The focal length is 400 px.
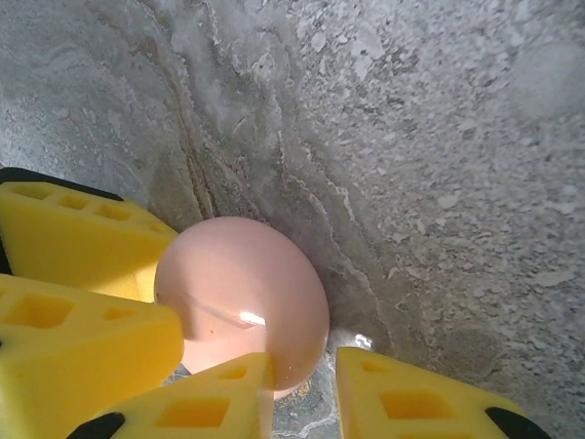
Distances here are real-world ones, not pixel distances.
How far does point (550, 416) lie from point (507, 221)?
3.9cm

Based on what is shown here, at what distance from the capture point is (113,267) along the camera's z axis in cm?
12.4

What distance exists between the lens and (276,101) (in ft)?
0.33

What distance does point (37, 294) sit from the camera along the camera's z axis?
91 millimetres

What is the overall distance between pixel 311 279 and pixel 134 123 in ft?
0.29

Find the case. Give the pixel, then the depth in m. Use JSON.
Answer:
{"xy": [243, 291], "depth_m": 0.093}

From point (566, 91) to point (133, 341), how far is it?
97 millimetres

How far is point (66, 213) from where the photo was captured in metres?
0.12

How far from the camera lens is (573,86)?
63 millimetres

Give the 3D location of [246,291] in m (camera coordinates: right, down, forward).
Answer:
(-0.010, 0.017, 0.093)

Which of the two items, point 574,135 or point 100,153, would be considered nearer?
point 574,135

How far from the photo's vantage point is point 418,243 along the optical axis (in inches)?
3.34

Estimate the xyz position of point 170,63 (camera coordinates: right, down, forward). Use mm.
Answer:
(-37, -48, 122)

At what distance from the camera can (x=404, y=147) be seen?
0.270ft

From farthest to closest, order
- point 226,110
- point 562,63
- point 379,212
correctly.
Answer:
point 226,110 > point 379,212 > point 562,63

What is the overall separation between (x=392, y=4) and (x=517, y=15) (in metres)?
0.02

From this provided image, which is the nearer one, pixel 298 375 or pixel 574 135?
pixel 574 135

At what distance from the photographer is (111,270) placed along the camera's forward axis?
0.12 meters
